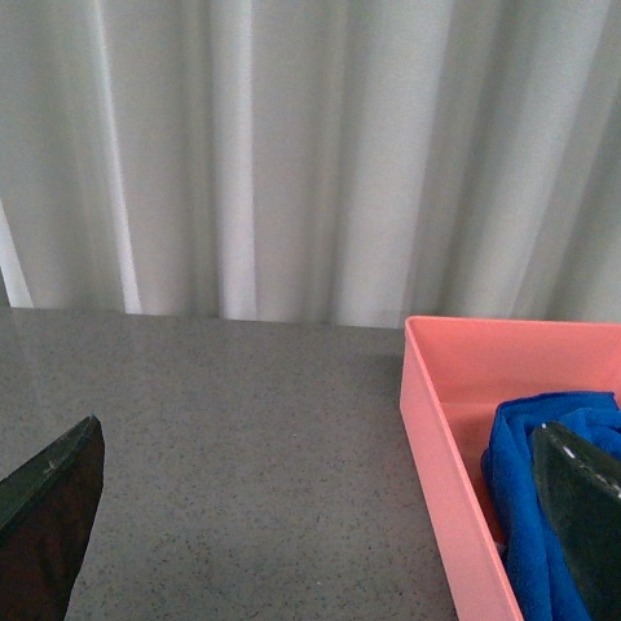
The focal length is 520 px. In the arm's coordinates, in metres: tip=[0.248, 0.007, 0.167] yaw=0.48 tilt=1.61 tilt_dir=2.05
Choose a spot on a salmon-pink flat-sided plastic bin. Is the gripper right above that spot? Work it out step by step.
Salmon-pink flat-sided plastic bin: at (440, 445)
Spot straight below the gripper: below the image
Error right in the image ≈ 0.120 m
Error up in the image ≈ 0.218 m
Image right, in the arm's axes = (cos(yaw), sin(yaw)) = (cos(0.48), sin(0.48)) = (0.887, 0.462)
Image up, in the arm's axes = (-sin(yaw), cos(yaw)) = (-0.462, 0.887)
Move = error right * image right + error up * image up = 0.120 * (0.887, 0.462) + 0.218 * (-0.462, 0.887) = (0.006, 0.249) m
Goal = tip + move = (0.248, 0.007) + (0.006, 0.249) = (0.254, 0.256) m
Length of the move = sqrt(0.006^2 + 0.249^2) = 0.249 m
Lined up (within 0.02 m)? 0.249 >= 0.02, so no
